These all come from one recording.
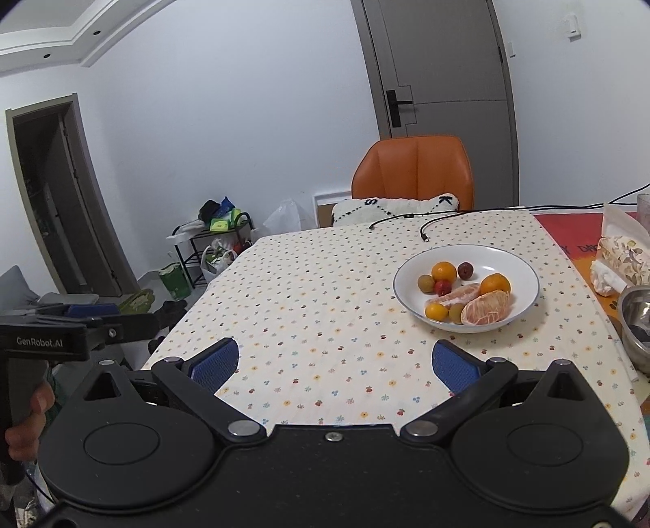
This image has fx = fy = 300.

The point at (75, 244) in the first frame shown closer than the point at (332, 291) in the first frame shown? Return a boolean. false
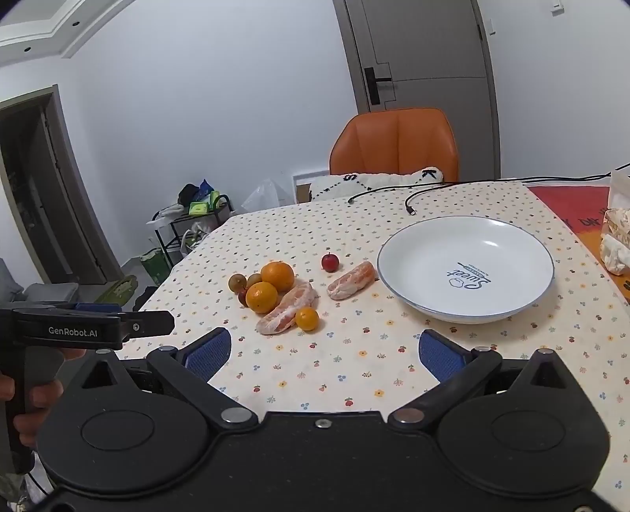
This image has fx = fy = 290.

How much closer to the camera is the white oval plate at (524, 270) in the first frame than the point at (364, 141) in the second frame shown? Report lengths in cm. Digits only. 64.0
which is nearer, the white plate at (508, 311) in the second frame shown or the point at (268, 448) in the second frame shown point at (268, 448) in the second frame shown
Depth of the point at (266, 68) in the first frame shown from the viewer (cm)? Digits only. 163.4
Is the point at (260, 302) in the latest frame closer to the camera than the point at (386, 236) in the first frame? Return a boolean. true
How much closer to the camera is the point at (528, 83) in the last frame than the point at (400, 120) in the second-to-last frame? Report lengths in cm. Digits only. 71.1
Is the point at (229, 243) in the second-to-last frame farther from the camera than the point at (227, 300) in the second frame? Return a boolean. true
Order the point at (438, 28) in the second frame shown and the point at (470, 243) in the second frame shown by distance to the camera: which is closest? point at (470, 243) in the second frame shown
